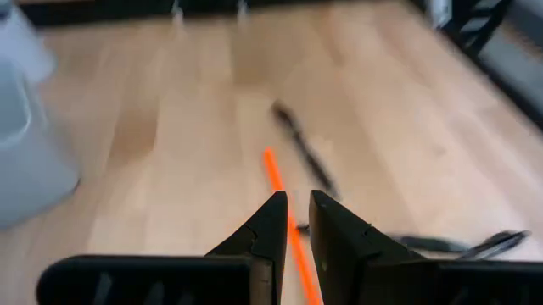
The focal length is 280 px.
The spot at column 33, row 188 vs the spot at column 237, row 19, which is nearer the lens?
The spot at column 33, row 188
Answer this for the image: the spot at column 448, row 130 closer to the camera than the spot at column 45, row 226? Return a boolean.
False
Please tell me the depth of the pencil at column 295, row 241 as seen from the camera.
Approximately 23.2 cm
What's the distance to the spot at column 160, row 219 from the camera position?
Approximately 24.6 cm
